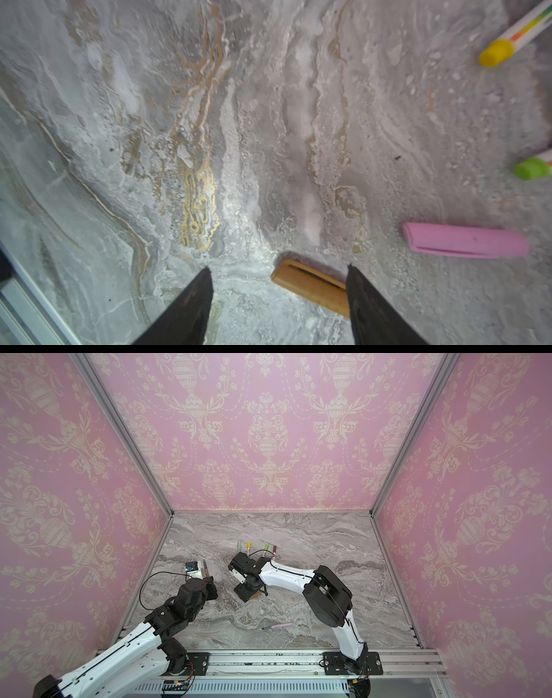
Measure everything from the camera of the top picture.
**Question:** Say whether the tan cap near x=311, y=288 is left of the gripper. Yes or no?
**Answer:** no

